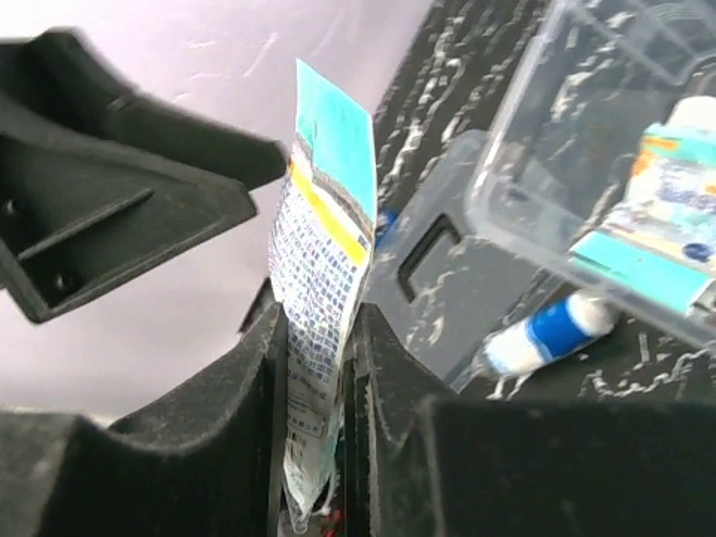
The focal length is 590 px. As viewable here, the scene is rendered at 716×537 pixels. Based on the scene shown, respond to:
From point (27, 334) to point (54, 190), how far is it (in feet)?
2.021

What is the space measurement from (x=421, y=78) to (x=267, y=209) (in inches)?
10.02

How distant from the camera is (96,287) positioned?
0.204m

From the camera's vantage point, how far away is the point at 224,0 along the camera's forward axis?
1.970 feet

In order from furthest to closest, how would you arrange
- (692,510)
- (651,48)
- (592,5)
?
1. (651,48)
2. (592,5)
3. (692,510)

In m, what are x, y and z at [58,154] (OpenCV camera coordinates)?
(-0.100, -0.038, 0.193)

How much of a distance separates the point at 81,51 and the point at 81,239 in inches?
4.08

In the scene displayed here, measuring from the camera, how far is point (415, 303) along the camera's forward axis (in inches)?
21.14

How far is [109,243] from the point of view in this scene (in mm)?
205

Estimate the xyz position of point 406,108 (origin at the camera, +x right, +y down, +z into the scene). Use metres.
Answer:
(0.053, -0.175, 0.636)

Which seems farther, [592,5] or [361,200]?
[592,5]

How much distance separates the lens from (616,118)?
1.338 feet

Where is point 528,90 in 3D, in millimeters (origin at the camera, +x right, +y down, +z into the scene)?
(94, -99, 321)

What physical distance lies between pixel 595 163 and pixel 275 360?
371mm

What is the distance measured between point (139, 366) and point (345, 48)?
50.0cm

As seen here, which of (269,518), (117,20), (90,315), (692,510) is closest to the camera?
(692,510)

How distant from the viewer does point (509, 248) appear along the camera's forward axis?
30.4cm

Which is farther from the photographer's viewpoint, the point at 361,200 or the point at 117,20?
the point at 117,20

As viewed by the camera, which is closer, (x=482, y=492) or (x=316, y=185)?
(x=482, y=492)

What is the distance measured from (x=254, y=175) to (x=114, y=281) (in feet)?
0.278

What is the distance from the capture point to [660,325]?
0.231 meters

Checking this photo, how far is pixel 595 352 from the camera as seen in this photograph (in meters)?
0.378

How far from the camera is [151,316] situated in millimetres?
769
